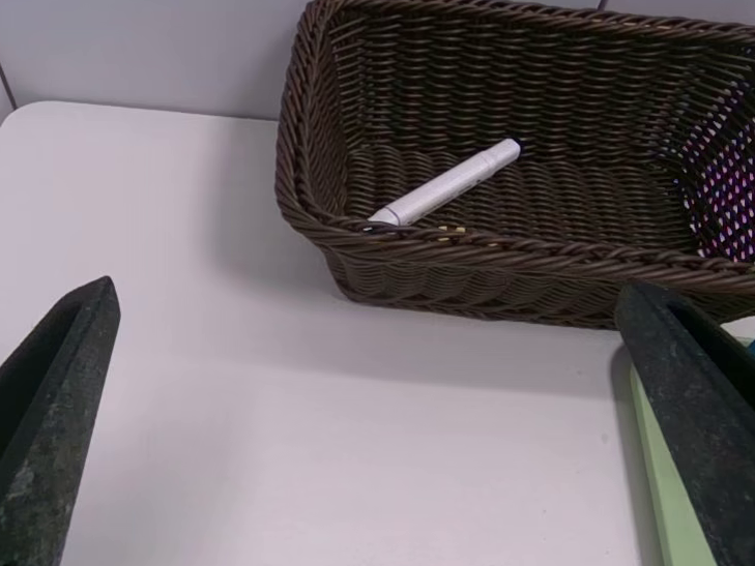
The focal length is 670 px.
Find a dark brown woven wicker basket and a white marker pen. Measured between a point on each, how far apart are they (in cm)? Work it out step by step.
Dark brown woven wicker basket: pixel (684, 186), depth ≈ 44.9 cm
White marker pen: pixel (431, 197), depth ≈ 41.8 cm
Gap in the image plane ≈ 17.8 cm
Depth gap = 44.9 − 41.8 = 3.1 cm
Total distance = √(gap in the image plane² + depth gap²) = √(17.8² + 3.1²) = 18.1 cm
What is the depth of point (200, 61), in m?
0.468
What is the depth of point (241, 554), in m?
0.322
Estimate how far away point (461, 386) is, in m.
0.376
